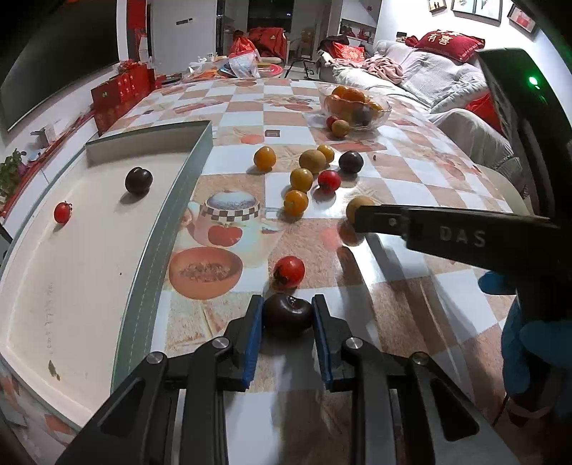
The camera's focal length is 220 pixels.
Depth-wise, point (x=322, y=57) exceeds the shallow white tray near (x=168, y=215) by 68.8 inches.
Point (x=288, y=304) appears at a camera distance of 4.4 inches.
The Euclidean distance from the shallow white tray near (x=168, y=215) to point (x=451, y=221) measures 6.1 inches.
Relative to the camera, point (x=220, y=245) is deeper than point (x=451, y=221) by 3.5 inches.
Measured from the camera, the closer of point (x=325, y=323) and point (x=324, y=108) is point (x=325, y=323).
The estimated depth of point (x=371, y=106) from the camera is 11.0 inches.
